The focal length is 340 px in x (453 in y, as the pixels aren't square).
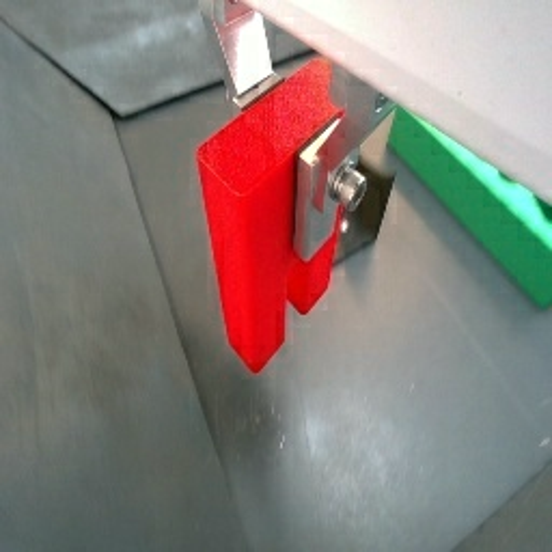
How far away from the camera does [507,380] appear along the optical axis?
302 millimetres

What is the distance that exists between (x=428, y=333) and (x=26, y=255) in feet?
1.139

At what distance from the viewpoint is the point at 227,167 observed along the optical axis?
0.109 metres

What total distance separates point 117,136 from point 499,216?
455mm

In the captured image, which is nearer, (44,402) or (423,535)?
(44,402)

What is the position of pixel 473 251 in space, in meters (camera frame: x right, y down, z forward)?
(0.223, -0.020, 0.366)

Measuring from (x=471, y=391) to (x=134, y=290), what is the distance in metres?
0.310

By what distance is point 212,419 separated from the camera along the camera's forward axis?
0.945 feet

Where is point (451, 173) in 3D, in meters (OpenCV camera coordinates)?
(0.204, -0.086, 0.374)

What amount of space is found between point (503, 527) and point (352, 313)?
16.7 cm

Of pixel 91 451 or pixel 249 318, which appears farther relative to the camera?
pixel 91 451

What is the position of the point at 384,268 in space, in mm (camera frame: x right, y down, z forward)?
(122, -6, 357)

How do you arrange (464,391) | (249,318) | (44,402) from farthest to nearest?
1. (464,391)
2. (44,402)
3. (249,318)

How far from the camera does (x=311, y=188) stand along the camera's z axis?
0.368 feet

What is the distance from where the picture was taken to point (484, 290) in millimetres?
344

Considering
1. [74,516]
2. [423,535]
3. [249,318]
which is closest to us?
[249,318]

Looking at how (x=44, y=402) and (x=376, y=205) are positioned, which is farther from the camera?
(x=376, y=205)

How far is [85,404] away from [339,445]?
7.61 inches

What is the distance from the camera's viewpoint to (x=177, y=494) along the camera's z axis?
225 millimetres

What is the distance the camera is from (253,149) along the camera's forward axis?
0.366 feet

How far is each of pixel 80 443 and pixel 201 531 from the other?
89 mm

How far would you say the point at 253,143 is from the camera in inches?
4.44

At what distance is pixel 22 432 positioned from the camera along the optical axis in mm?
186
